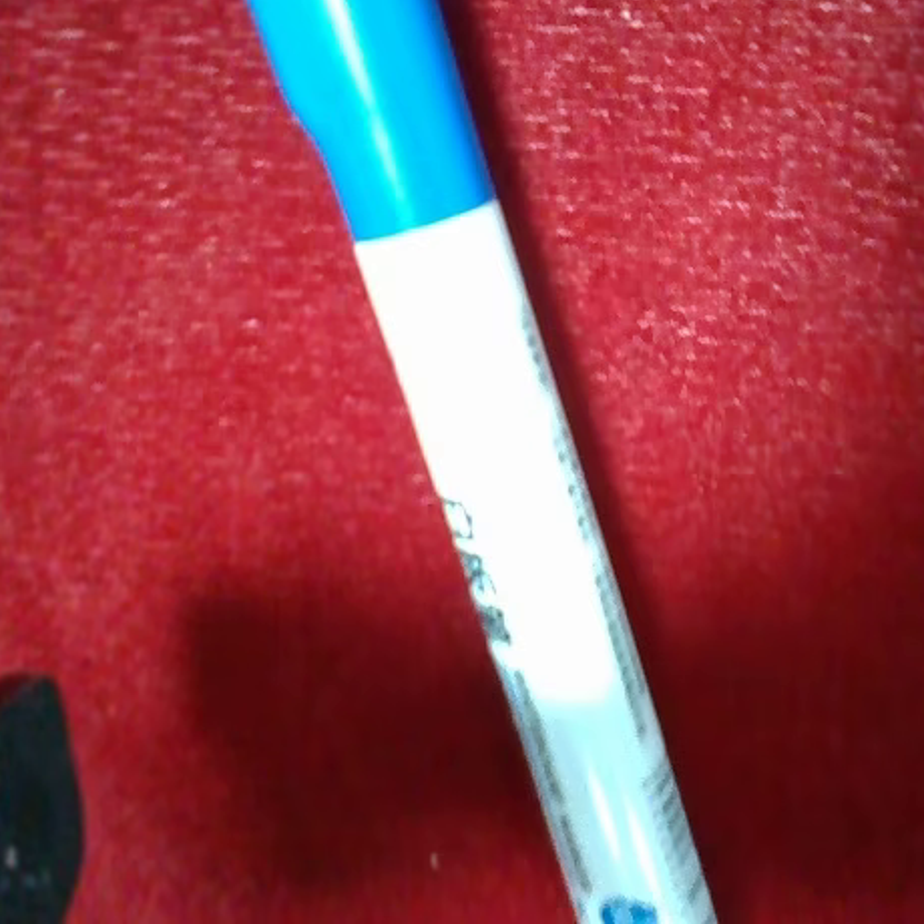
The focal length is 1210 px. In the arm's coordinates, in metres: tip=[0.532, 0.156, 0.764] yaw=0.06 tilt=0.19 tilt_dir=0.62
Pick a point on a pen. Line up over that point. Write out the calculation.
Pen: at (352, 31)
Going straight down, the gripper lands at: (568, 745)
Offset right in the image ≈ -0.018 m
Offset up in the image ≈ 0.068 m
Image right, in the arm's axes = (cos(yaw), sin(yaw)) = (cos(0.06), sin(0.06)) = (0.998, 0.060)
Image up, in the arm's axes = (-sin(yaw), cos(yaw)) = (-0.060, 0.998)
Move = offset right × image right + offset up × image up = -0.018 × (0.998, 0.060) + 0.068 × (-0.060, 0.998) = (-0.022, 0.067) m
New position = tip + move = (0.532, 0.156) + (-0.022, 0.067) = (0.510, 0.223) m
Length of the move = √((-0.022)² + 0.067²) = 0.071 m
Lined up before moving (within 0.02 m)? 0.071 ≥ 0.02, so no
